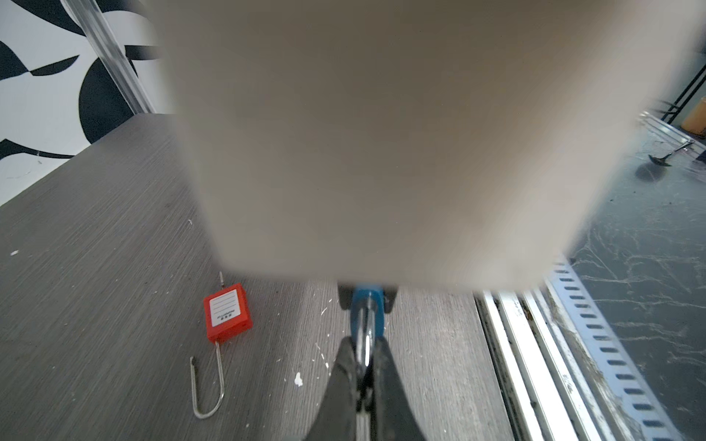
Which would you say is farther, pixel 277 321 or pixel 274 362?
pixel 277 321

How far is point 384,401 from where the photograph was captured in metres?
0.06

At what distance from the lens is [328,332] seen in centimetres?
26.5

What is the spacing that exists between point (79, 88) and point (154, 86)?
0.455 feet

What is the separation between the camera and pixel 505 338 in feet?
0.86

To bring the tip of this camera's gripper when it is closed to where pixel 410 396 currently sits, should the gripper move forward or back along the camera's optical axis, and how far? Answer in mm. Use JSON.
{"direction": "forward", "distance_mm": 134}

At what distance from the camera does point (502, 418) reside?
219mm

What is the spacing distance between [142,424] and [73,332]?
0.452 ft

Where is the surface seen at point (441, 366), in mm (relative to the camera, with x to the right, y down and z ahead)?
(79, 145, 245)

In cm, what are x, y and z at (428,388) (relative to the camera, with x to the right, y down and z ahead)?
(6.2, 15.7, 23.2)

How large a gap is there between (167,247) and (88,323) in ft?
0.34

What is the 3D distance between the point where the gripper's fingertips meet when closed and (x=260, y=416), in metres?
0.19

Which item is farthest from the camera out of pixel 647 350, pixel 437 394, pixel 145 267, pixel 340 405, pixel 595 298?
pixel 145 267

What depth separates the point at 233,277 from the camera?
308mm

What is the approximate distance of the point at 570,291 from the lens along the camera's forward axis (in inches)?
11.67

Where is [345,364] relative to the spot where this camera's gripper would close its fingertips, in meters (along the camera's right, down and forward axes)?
(-0.004, -0.006, -0.017)

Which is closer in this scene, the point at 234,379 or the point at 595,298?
the point at 234,379

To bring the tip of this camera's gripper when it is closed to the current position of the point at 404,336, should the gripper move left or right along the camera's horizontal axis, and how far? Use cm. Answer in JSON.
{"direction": "right", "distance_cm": 4.6}

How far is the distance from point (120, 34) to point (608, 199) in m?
1.03

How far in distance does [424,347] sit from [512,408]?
87 mm

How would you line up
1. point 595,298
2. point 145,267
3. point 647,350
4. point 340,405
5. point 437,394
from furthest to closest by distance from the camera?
1. point 145,267
2. point 595,298
3. point 647,350
4. point 437,394
5. point 340,405

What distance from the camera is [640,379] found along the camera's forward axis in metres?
0.23

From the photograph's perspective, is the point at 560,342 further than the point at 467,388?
Yes

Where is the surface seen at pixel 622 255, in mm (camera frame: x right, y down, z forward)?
(351, 57, 332)

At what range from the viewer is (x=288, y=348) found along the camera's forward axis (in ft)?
0.83

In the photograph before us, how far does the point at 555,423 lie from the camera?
0.21 metres
